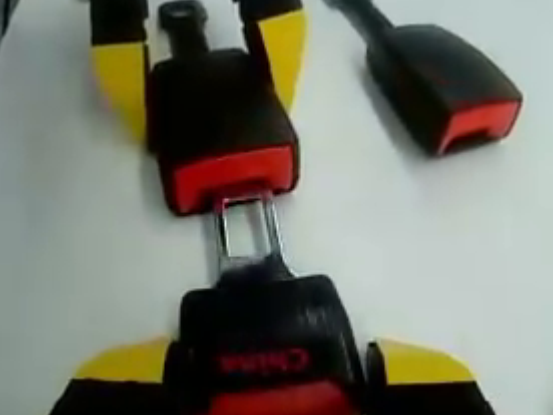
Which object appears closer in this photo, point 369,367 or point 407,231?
point 369,367

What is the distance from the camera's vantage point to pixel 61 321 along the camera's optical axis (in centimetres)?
13.1

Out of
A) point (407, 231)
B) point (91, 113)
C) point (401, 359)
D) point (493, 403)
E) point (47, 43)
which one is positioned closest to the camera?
point (401, 359)

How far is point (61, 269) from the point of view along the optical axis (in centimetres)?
14.2

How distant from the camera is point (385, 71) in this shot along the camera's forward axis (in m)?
0.191

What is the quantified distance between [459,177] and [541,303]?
0.068m

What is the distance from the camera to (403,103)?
18.4 cm

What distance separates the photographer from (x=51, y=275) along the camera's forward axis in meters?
0.140

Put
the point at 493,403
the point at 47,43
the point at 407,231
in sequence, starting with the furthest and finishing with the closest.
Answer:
the point at 47,43 > the point at 407,231 > the point at 493,403

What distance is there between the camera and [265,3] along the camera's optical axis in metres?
0.155

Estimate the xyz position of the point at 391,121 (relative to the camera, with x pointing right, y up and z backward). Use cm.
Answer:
(5.6, 4.1, -19.6)

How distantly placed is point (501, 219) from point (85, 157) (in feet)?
0.605

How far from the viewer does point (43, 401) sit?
11.4cm

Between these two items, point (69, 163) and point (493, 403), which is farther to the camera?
point (69, 163)

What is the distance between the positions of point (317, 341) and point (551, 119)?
0.657 ft

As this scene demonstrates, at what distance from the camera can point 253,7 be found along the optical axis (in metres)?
0.156

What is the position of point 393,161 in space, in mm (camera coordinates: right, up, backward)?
(52, 20, -182)

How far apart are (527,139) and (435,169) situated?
68 mm

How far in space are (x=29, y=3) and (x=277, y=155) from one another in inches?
9.80

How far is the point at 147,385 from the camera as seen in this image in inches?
3.36

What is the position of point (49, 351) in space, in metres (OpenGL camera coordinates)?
(-0.076, -0.051, -0.124)

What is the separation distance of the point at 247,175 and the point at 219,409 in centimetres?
7.9
